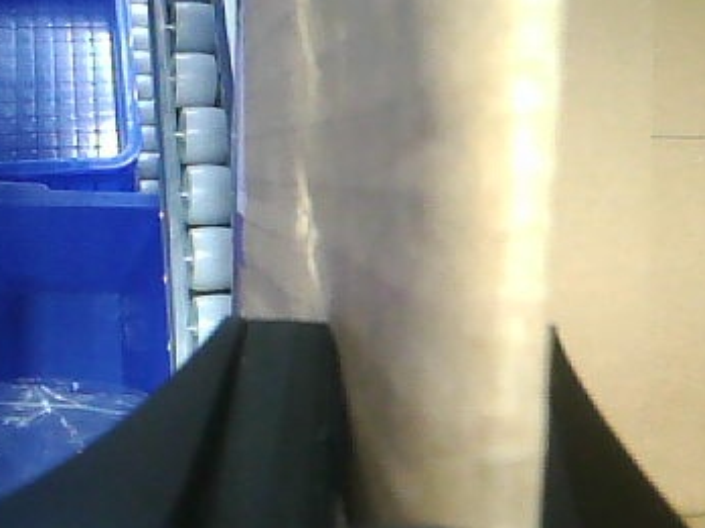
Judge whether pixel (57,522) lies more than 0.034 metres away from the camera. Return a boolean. True
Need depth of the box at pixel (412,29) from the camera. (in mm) 83 millimetres
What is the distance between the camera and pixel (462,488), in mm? 80 millimetres
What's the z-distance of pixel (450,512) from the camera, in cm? 8.1 centimetres
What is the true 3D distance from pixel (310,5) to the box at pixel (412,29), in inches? 1.9 inches
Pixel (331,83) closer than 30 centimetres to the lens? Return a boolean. True
